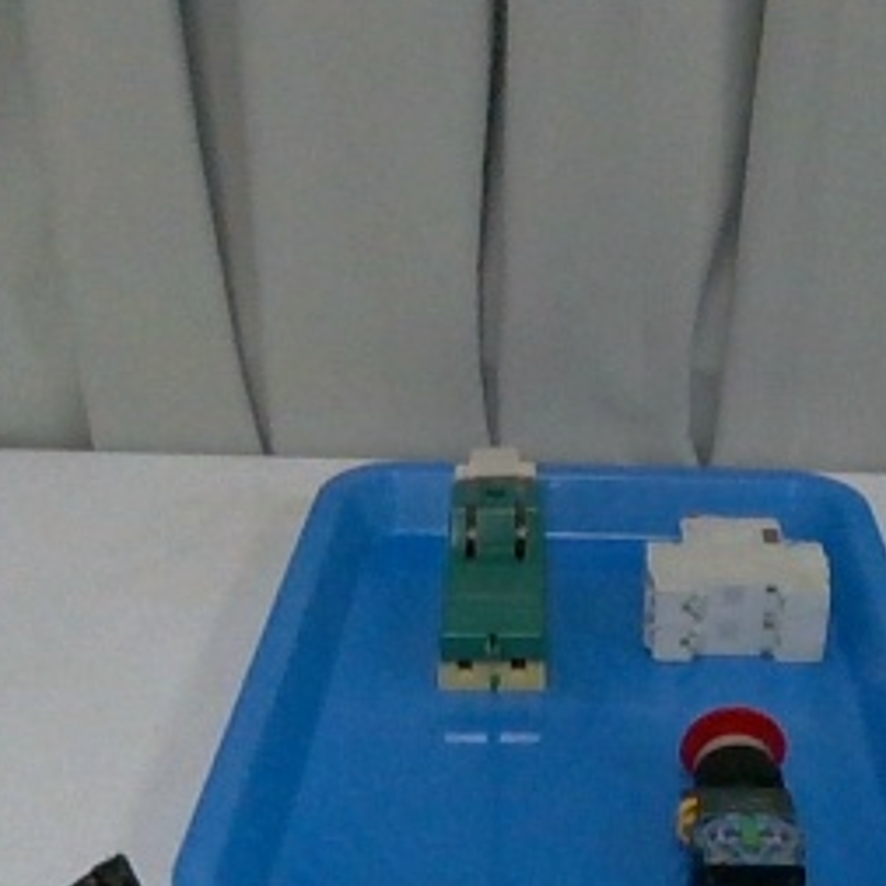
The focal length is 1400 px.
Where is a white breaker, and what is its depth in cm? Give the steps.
Position in the image: (733, 586)
Edge pixels: (646, 590), (828, 590)
Size in pixels = 828 - 646 = 182 px
True size ≈ 7.6 cm
Depth = focal length · true size / size in pixels = 1400 · 7.6 / 182 = 58.5 cm
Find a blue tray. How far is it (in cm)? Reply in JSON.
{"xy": [383, 814], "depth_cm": 51.2}
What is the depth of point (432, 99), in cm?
63.8
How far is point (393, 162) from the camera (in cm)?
65.6
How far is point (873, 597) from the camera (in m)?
0.592
